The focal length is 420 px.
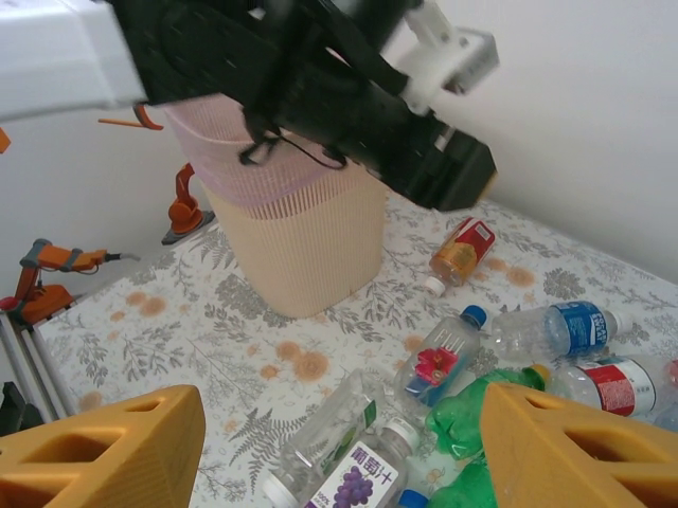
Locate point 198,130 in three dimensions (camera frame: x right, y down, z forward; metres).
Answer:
(-0.153, -0.133, 0.450)

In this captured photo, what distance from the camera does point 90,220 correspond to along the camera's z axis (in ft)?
2.318

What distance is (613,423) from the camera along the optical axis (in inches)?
2.79

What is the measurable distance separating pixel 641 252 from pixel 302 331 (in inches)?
21.46

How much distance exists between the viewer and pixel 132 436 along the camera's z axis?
6.8 cm

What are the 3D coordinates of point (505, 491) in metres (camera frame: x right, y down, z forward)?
(0.033, 0.047, 0.082)

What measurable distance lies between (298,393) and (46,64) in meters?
0.432

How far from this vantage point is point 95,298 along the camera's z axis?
68.1 centimetres

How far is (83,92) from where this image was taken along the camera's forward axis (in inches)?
8.39

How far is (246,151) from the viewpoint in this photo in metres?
0.363

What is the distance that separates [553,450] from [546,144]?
719mm

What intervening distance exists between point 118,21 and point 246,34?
0.197 feet

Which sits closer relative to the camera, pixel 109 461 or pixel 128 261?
pixel 109 461

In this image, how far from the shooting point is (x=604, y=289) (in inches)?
23.58

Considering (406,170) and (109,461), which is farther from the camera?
(406,170)

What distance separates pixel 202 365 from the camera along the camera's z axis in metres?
0.569

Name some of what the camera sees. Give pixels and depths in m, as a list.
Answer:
- purple grape-label bottle [366, 476]: 0.410 m

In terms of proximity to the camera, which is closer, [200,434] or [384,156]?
[200,434]
